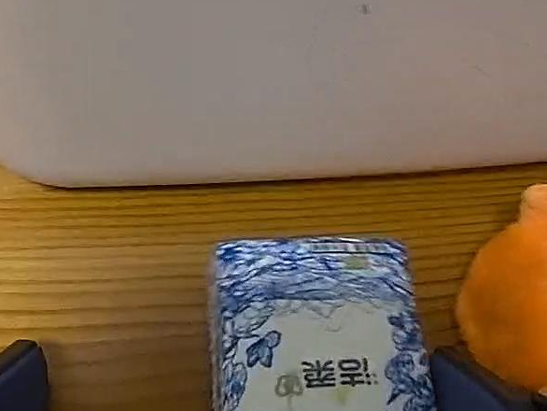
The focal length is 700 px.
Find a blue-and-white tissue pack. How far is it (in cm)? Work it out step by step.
Location: (322, 393)
Edges: (213, 383), (427, 367)
Size in pixels = √((427 - 213)² + (383 - 367)²) = 215 px
Physical size ≈ 4.4 cm
Depth = focal length · physical size / size in pixels = 700 · 4.4 / 215 = 14.3 cm
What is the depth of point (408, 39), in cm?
14.6
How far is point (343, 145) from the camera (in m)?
0.18
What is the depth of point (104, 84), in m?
0.15
